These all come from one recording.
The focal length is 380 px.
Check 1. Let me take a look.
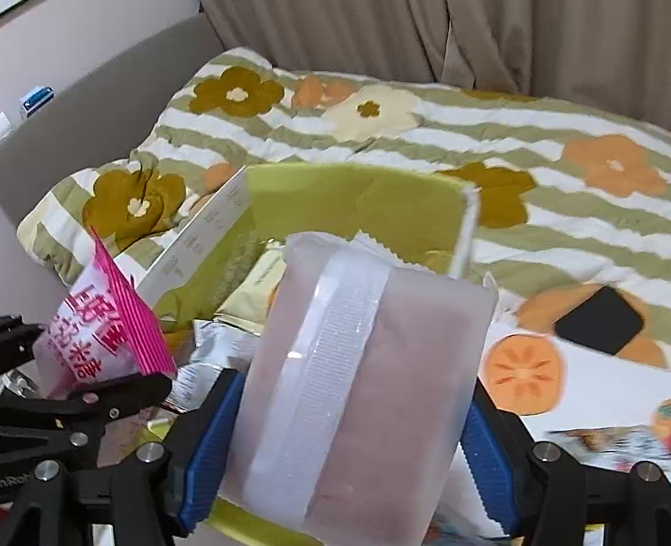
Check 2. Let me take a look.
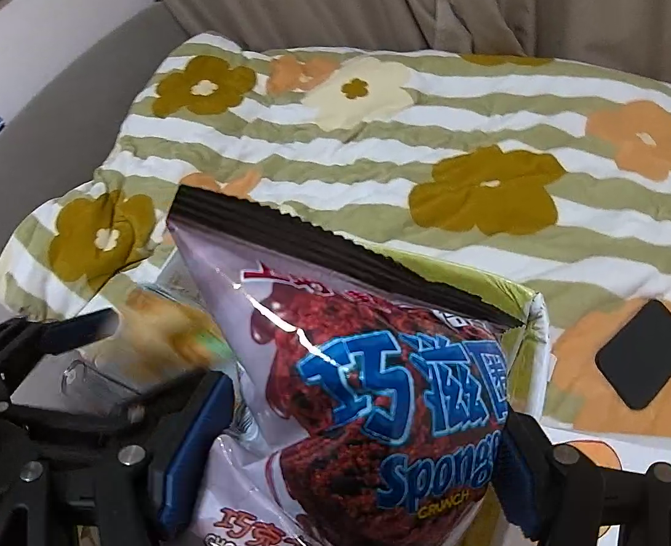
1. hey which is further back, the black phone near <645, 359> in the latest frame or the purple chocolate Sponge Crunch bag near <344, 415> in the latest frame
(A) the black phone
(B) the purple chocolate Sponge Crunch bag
A
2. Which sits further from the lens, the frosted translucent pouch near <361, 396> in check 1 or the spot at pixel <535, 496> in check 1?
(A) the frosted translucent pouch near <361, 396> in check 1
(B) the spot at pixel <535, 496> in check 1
A
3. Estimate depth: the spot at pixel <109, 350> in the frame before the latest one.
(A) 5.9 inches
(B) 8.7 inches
A
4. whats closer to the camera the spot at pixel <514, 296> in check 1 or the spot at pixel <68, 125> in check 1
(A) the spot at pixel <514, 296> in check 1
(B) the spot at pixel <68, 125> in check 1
A
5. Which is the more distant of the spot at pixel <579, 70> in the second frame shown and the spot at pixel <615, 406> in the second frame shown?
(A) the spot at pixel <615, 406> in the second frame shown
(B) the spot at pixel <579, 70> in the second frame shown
B
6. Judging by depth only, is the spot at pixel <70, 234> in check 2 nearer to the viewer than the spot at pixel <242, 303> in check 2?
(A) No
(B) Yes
A
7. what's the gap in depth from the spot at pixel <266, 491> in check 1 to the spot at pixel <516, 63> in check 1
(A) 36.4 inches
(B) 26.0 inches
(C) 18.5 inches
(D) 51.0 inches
A
